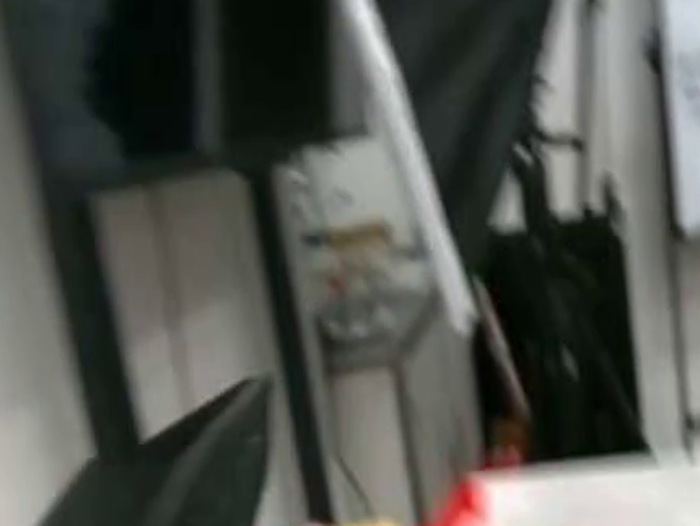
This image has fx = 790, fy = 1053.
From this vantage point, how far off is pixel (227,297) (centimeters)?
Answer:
115.3 cm
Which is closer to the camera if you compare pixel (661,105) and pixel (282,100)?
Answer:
Pixel (282,100)
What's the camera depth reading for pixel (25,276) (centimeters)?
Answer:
87.0 cm
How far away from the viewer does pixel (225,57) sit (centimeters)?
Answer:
101.8 cm
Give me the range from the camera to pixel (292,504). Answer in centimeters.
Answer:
130.9 cm
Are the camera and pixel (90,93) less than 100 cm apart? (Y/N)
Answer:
Y
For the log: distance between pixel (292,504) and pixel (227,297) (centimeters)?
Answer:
31.3 cm
